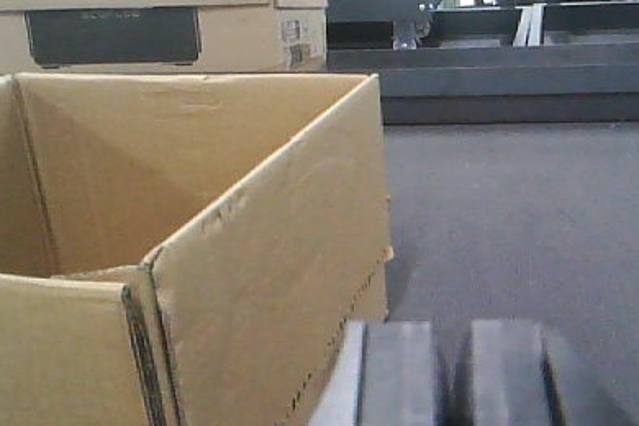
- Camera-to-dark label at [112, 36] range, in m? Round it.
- 1.12 meters.
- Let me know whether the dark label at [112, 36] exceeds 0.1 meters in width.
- No.
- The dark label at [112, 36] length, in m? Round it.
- 0.25 meters.
